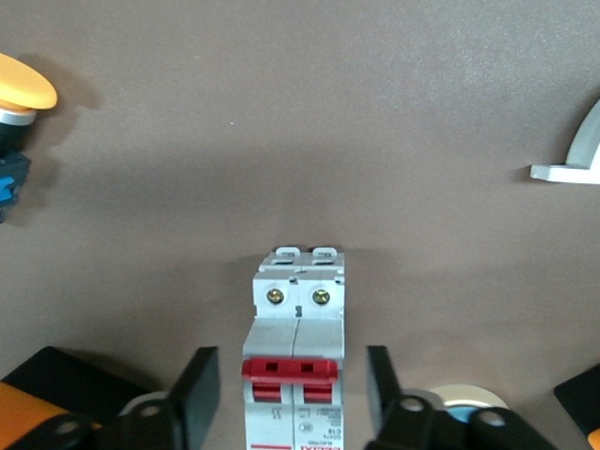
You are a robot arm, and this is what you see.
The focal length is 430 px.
Prompt: From the camera's point of view, which is nearer: the spot at pixel (428, 53) or the spot at pixel (231, 240)?
Response: The spot at pixel (428, 53).

Prompt: Depth check: which is nearer the camera, the spot at pixel (567, 43) or the spot at pixel (126, 138)?
Response: The spot at pixel (567, 43).

Prompt: how far is it the spot at pixel (231, 240) to the spot at pixel (567, 43)
Response: 6.8 in.

